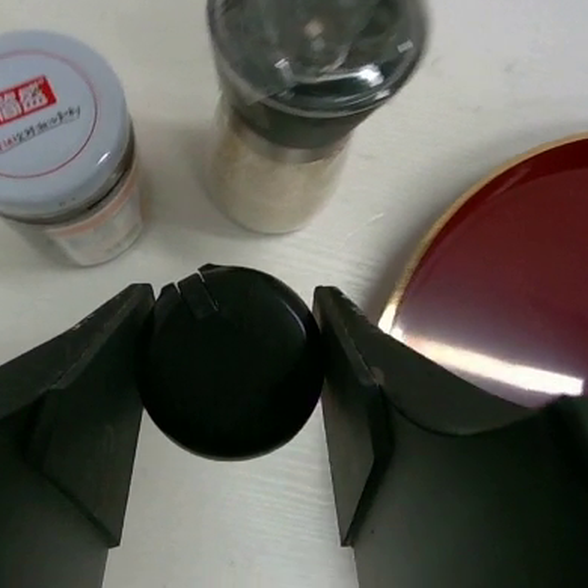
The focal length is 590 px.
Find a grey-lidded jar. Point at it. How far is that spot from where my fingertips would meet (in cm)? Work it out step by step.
Where the fingertips would meet: at (232, 300), depth ≈ 14.9 cm
Grey-lidded jar: at (36, 136), depth ≈ 18.7 cm
Forward = object depth − fingertip depth = 18.7 − 14.9 = 3.8 cm
Right of the fingertips ≈ -6.4 cm
Down from the fingertips ≈ -4.8 cm
Straight-line distance = √(forward² + right² + down²) = √(3.8² + (-6.4)² + (-4.8)²) = 8.9 cm
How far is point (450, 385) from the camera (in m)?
0.083
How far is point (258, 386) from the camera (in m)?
0.125
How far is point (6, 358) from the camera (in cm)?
25.7
